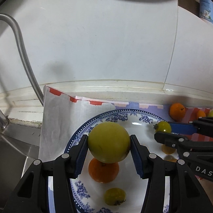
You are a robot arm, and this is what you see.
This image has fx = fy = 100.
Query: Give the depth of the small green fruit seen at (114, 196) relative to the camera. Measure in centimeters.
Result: 8.5 cm
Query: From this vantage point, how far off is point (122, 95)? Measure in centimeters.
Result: 21.4 cm
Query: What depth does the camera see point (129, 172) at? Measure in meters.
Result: 0.129 m
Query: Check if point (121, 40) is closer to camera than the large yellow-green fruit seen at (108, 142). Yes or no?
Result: No
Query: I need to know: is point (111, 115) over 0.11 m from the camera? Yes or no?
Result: Yes
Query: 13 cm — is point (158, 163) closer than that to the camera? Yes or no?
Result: Yes
